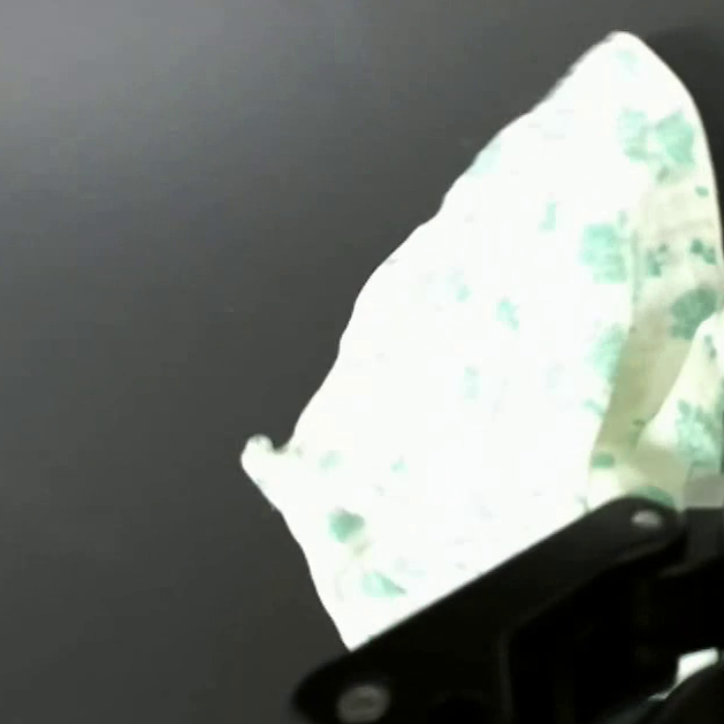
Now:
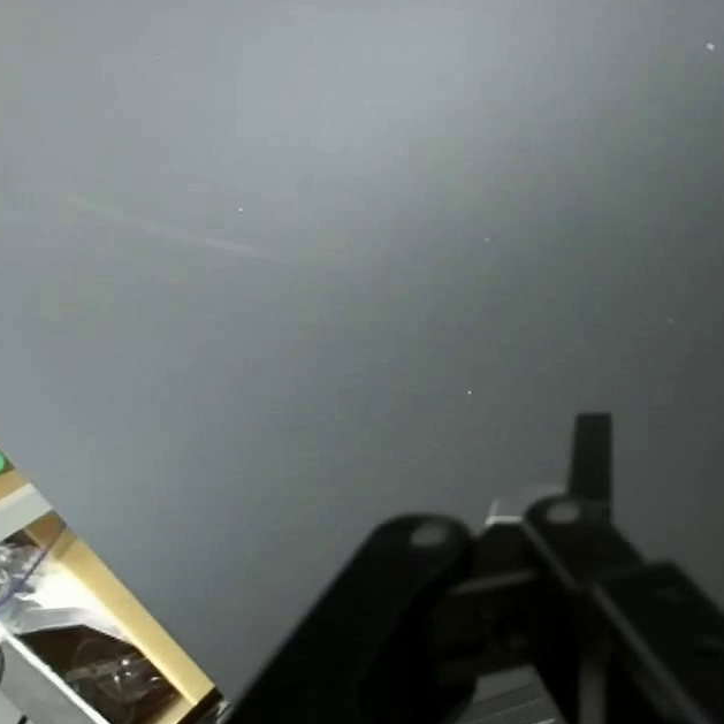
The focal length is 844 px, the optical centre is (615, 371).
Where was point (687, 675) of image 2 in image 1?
on the gripper
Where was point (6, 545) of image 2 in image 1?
out of view
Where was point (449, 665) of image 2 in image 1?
on the gripper
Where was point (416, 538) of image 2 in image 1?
on the gripper
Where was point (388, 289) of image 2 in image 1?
[128, 573]
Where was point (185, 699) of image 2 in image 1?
out of view
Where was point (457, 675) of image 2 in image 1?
on the gripper
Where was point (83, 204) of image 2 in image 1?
out of view
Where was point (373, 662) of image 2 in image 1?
on the gripper
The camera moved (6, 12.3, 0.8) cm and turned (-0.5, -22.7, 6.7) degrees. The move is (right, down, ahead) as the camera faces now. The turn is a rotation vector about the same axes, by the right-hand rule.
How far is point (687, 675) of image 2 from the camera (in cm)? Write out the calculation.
Match in image 1: it moves with the camera, so can't triangulate
Estimated depth ≈ 8.3 cm
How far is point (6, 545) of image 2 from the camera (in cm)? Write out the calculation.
Match in image 1: out of view, so can't triangulate
Estimated depth ≈ 128.6 cm
